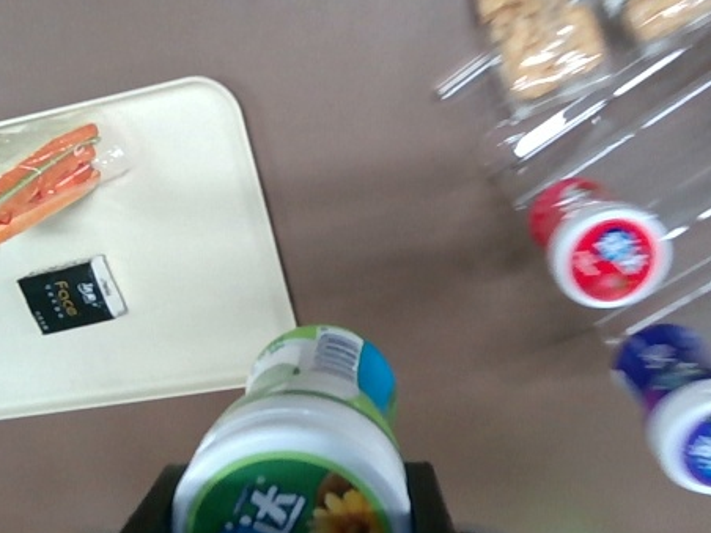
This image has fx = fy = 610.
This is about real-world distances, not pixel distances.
The distance of the spot at (535, 150) from the spot at (694, 507) is about 37.6 centimeters.
From the viewpoint of this photo, the spot at (694, 507) is 56.5 centimeters away.
The spot at (666, 46) sits 42.9 centimeters from the camera.
Measured from the camera, the spot at (305, 260) is 50.8 centimeters away.
